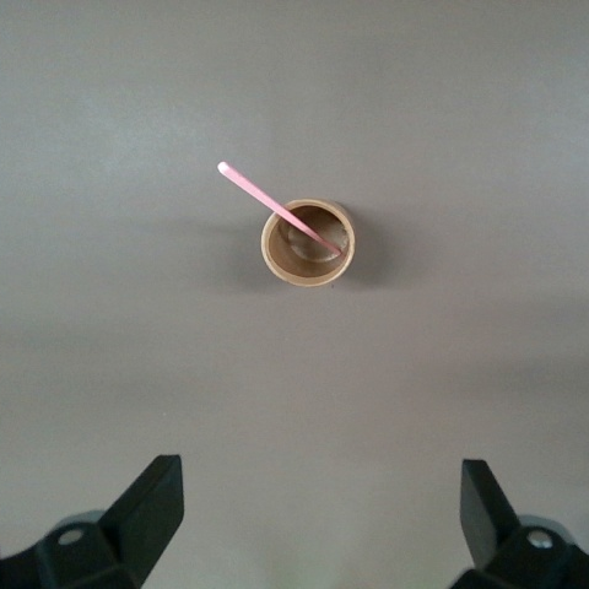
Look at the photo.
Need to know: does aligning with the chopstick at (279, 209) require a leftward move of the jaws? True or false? true
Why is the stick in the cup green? The stick in the cup is pink, not green.
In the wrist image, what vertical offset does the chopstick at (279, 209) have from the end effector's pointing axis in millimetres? up: 105 mm
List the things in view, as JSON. ["cup", "pink stick", "gripper fingers", "grey surface"]
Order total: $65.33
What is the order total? $65.33
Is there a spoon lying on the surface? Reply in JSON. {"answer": "no"}
